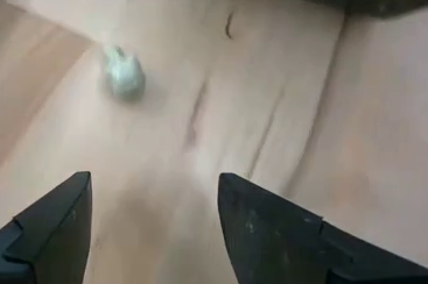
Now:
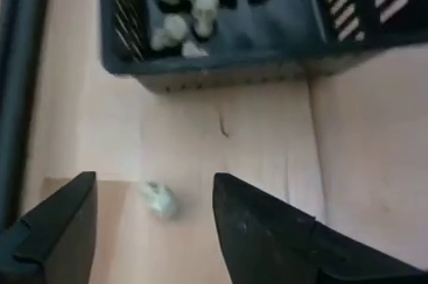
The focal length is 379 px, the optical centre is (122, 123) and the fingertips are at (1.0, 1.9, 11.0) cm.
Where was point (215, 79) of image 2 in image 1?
out of view
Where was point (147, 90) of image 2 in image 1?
out of view
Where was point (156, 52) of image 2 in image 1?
out of view
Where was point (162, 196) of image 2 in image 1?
[126, 65]
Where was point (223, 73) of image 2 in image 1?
out of view
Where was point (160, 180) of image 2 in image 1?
[131, 51]
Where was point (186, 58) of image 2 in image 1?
out of view
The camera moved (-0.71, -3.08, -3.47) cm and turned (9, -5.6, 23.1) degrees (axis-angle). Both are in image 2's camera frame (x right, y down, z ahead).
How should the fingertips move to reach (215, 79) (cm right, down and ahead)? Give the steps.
Match in image 1: out of view, so can't triangulate
Depth: about 15.2 cm
Right of the camera = (x - centre x) * depth / focal length = (215 - 122) * 15.2 / 379 = 3.7 cm
Down from the camera = (y - centre y) * depth / focal length = (79 - 123) * 15.2 / 379 = -1.8 cm
From the fingertips = (right, down, depth) - fingertips = (3.7, -1.8, 15.2) - (1.0, 1.9, 11.0) = (2.7, -3.7, 4.2) cm
Between the fingers? no
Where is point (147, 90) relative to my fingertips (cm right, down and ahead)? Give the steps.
Match in image 1: out of view, so can't triangulate
Depth: about 17.1 cm
Right of the camera = (x - centre x) * depth / focal length = (147 - 122) * 17.1 / 379 = 1.1 cm
Down from the camera = (y - centre y) * depth / focal length = (90 - 123) * 17.1 / 379 = -1.5 cm
From the fingertips = (right, down, depth) - fingertips = (1.1, -1.5, 17.1) - (1.0, 1.9, 11.0) = (0.1, -3.4, 6.1) cm
Between the fingers? no
